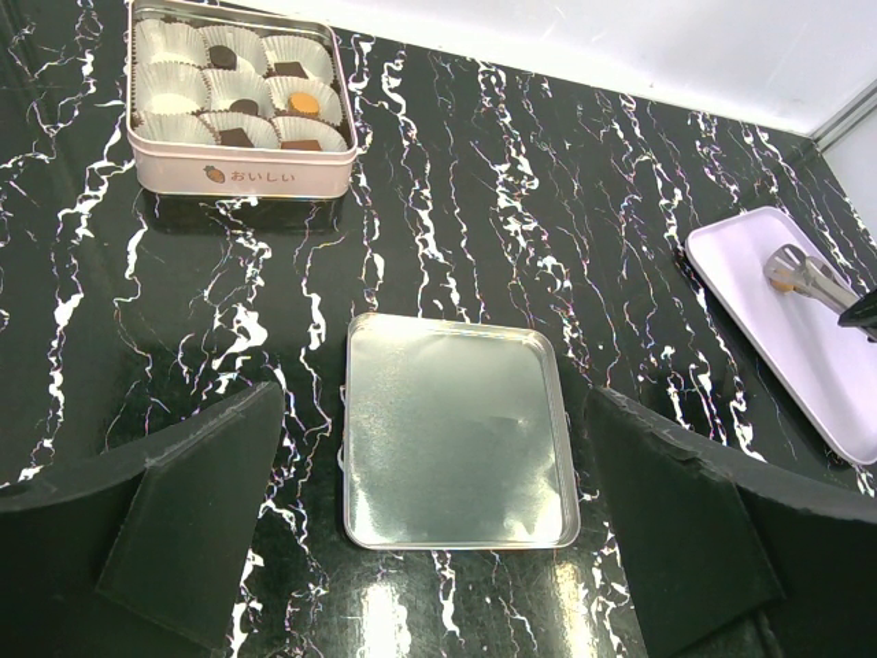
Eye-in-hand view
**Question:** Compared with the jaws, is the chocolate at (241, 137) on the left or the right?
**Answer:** left

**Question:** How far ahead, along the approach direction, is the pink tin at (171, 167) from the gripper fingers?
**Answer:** approx. 0.294 m

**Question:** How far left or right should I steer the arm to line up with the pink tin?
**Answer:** left by 0.216 m

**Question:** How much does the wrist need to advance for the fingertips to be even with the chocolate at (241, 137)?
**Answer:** approx. 0.358 m

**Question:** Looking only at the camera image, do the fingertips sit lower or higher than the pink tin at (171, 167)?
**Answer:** lower

